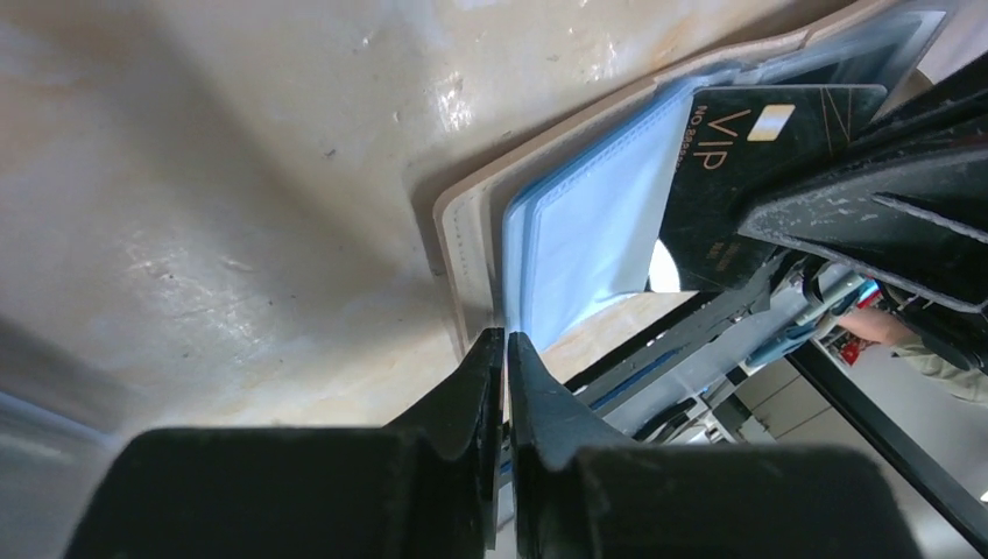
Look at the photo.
Is the black credit card located at (767, 133) at a distance of less than 2 inches from the tips of the gripper fingers? Yes or no?
Answer:
No.
